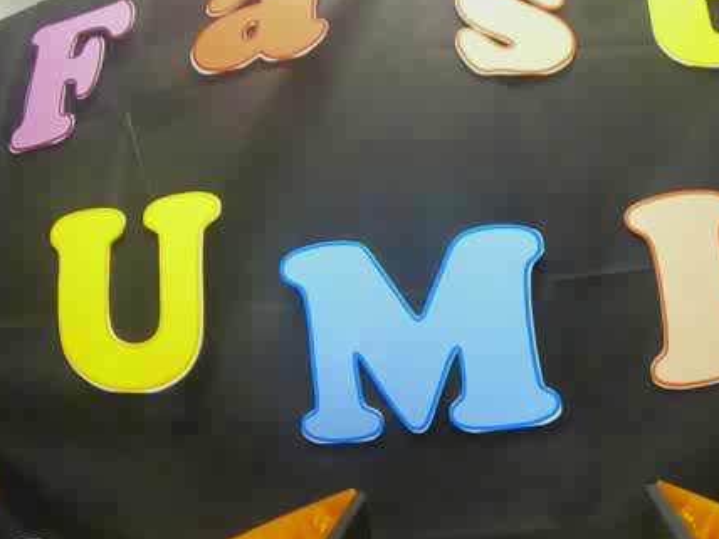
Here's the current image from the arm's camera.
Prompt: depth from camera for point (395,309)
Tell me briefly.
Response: 67.2 cm from the camera.

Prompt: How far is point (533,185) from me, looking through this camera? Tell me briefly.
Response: Roughly 65.7 cm.

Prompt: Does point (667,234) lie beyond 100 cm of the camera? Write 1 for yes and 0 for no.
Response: 0

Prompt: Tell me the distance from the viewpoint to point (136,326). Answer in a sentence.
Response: It's 74.4 cm away.

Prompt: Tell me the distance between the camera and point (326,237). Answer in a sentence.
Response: That's 70.1 cm.

